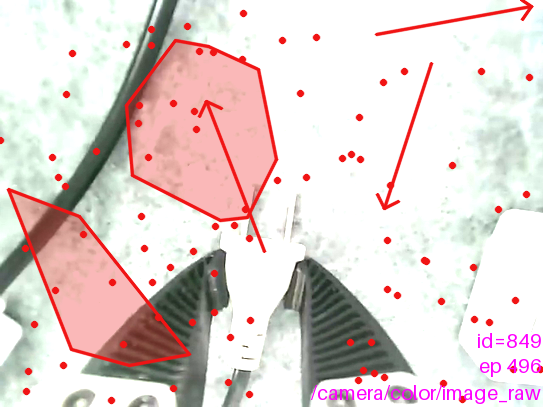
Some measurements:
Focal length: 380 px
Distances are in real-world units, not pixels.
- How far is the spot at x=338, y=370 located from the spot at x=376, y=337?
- 14 mm
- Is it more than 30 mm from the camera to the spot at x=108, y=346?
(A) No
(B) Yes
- B
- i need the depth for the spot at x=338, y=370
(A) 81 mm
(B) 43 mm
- A
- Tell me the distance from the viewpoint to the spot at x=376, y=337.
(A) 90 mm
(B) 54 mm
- A
